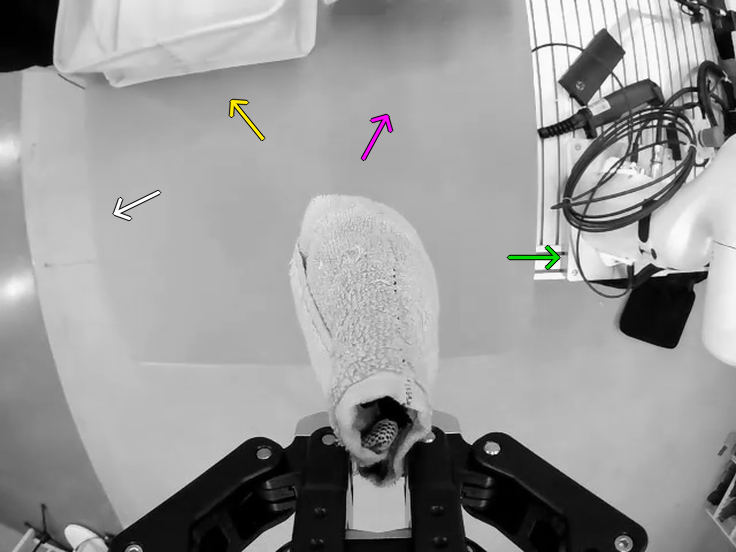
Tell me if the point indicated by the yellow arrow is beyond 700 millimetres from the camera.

no

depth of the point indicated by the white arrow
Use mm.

485

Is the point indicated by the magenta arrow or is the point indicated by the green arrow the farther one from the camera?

point indicated by the green arrow

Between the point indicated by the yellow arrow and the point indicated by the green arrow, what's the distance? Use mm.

552

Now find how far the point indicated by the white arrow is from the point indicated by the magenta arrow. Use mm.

375

